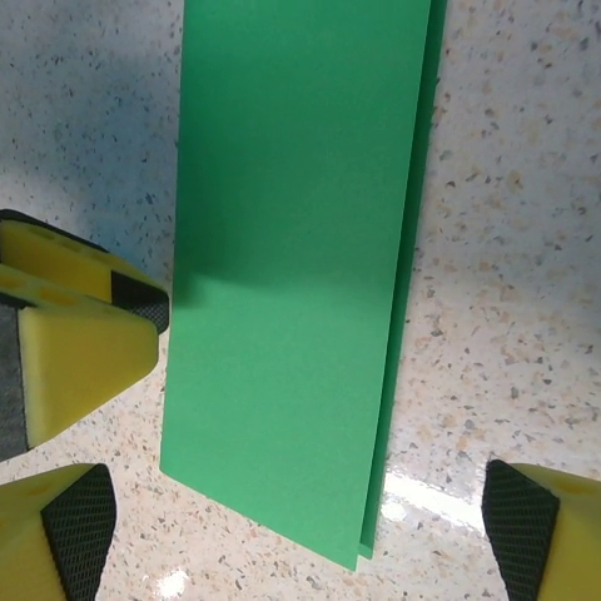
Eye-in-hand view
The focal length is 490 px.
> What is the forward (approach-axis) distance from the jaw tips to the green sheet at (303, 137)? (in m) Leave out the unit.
0.101
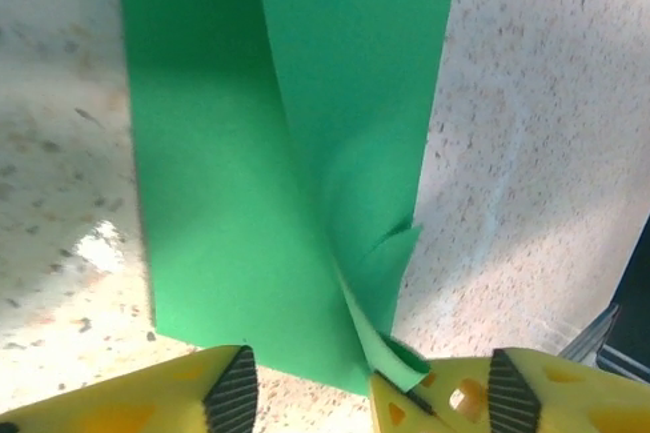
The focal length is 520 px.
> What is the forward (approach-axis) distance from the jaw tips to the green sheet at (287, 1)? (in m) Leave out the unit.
0.046
